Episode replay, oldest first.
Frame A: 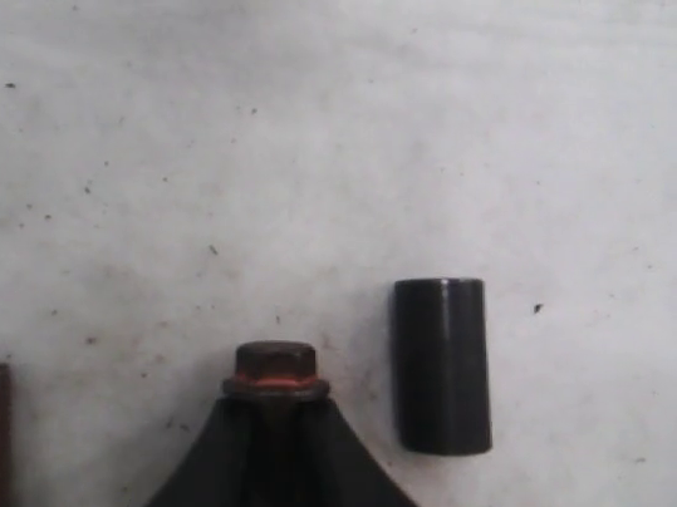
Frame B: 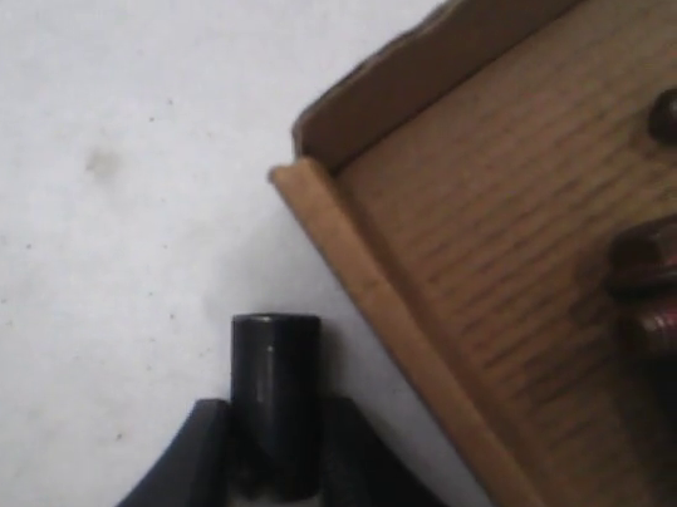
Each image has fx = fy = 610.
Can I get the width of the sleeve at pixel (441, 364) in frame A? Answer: The span of the sleeve at pixel (441, 364) in frame A from edge to edge is 0.8 in.
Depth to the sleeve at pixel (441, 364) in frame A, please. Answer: The sleeve at pixel (441, 364) in frame A lies at roughly 4.6 in from the camera.
